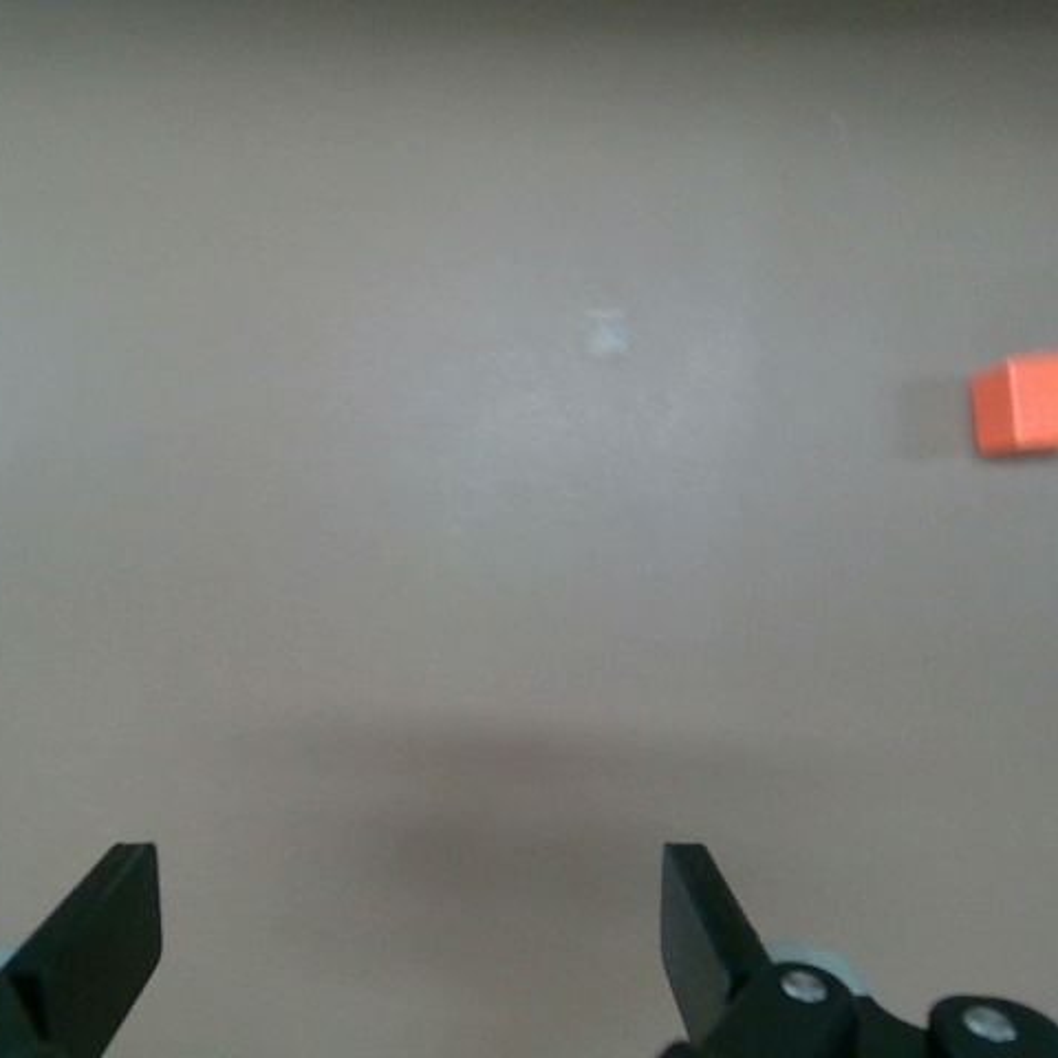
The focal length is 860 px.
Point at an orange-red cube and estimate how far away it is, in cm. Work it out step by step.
Location: (1041, 402)
Opposite edges: (1034, 354), (1044, 449)
Apparent span = sqrt((1044 - 1034)^2 + (449 - 354)^2) = 96 px
Actual span ≈ 5.5 cm
Depth = focal length * actual span / apparent span = 860 * 5.5 / 96 = 49.3 cm
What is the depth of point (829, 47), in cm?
53.9
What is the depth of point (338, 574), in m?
0.574
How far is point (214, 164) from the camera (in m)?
0.586
